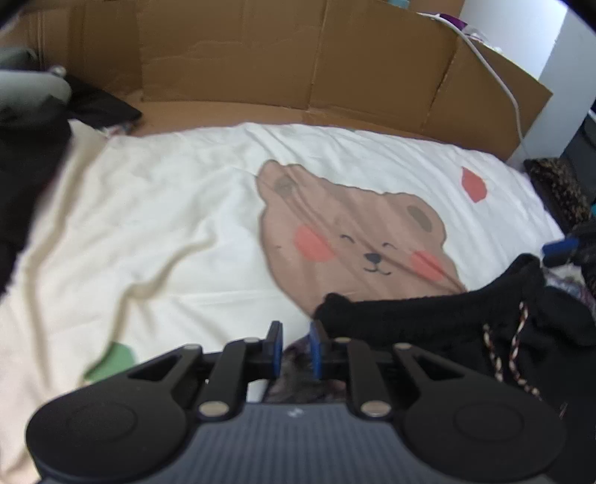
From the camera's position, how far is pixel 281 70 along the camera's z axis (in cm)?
35.2

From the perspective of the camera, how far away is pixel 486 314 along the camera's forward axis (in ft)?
0.586

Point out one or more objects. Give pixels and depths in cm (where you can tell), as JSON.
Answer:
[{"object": "braided beaded drawstring", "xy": [516, 335], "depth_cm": 17.2}, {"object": "cream bear-print sheet", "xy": [186, 231], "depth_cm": 20.7}, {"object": "elastic waistband", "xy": [421, 313]}]

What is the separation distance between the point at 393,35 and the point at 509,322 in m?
0.405

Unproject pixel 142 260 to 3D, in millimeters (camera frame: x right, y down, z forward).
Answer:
(-120, 5, 181)

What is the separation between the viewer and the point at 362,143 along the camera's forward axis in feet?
1.078

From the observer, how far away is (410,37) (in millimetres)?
280

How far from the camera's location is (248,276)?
7.68 inches

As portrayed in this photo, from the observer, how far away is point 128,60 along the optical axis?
306 mm

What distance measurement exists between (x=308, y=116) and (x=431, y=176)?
0.214 metres

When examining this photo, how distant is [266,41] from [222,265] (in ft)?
1.157

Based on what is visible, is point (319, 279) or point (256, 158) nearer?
point (319, 279)

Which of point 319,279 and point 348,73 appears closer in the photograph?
point 319,279

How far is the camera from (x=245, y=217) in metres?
0.226

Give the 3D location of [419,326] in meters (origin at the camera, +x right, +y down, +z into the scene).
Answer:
(0.083, 0.050, 0.166)

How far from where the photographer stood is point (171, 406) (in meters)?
0.051

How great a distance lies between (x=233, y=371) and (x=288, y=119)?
391 millimetres

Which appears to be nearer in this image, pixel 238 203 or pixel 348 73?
pixel 238 203
